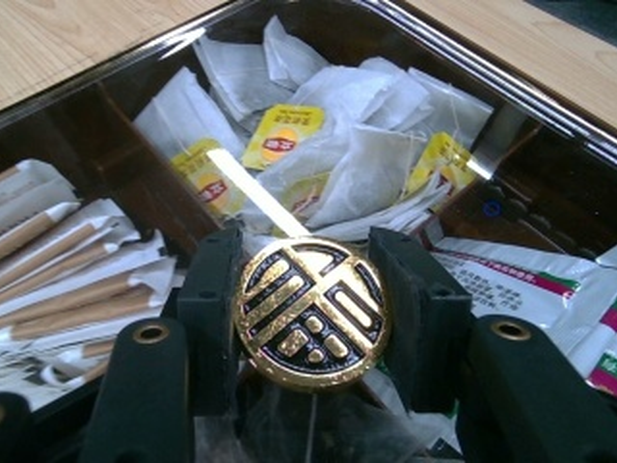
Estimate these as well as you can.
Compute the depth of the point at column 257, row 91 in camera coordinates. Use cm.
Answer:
~18.0 cm
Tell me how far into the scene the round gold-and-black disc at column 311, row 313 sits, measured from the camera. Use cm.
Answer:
~7.7 cm
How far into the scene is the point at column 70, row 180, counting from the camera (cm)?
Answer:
~17.8 cm
